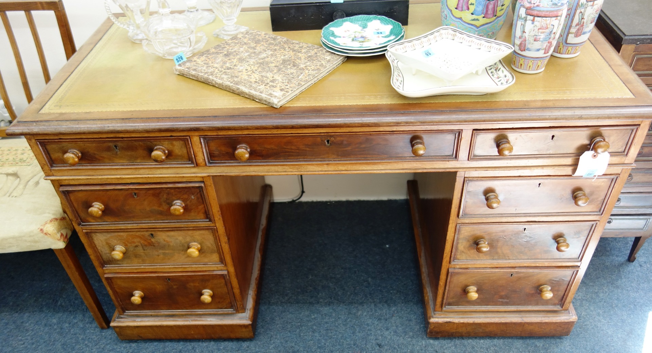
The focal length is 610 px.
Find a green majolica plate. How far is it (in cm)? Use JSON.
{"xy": [362, 32], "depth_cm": 155.1}
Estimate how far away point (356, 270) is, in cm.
198.3
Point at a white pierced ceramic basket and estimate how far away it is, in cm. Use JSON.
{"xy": [448, 52], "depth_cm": 145.4}
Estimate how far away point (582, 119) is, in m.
1.29
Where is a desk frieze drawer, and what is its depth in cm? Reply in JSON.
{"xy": [332, 148], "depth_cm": 136.7}
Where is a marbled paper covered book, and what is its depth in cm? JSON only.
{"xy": [261, 66], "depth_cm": 145.2}
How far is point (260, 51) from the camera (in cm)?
152.2
